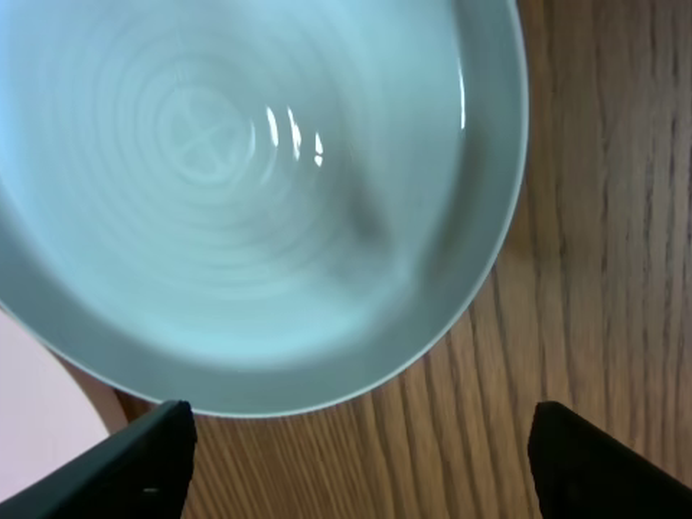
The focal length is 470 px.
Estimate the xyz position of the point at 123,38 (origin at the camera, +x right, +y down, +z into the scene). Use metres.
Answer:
(-0.066, -0.066, 0.138)

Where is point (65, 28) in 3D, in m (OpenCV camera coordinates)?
(-0.084, -0.069, 0.140)

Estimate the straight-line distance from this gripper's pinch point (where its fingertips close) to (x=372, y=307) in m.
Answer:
0.065

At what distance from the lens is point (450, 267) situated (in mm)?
142

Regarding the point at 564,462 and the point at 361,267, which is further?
the point at 361,267

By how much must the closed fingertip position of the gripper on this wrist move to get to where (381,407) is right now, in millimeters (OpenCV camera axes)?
(11, 20, 78)

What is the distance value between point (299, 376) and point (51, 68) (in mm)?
128

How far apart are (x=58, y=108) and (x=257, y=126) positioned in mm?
67

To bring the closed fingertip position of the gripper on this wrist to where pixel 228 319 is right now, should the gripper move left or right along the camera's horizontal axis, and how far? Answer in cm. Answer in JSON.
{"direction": "left", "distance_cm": 4.4}

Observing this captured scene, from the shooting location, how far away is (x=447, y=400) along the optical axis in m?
0.166

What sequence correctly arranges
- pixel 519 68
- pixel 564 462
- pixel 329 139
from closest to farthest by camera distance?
1. pixel 564 462
2. pixel 519 68
3. pixel 329 139

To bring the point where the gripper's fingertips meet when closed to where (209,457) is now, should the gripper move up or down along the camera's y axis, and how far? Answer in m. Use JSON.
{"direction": "down", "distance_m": 0.049}

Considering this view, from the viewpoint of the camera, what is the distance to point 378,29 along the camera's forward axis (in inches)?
4.94

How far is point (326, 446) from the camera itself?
18.4 cm

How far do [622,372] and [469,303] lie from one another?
60mm

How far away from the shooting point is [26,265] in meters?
0.171

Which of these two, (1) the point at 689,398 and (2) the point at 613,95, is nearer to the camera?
(2) the point at 613,95

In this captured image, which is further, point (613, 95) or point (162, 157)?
point (162, 157)

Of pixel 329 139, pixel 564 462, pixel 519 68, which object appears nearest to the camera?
pixel 564 462

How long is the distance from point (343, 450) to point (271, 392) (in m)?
0.041

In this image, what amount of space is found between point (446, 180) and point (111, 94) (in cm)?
10.6

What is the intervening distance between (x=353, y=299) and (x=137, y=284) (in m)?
0.080

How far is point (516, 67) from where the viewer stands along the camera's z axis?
118 mm

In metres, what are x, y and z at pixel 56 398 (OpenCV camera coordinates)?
(-0.124, 0.060, 0.202)

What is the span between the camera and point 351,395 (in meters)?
0.154

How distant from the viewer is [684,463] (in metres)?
0.158

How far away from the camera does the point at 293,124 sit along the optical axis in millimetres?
139
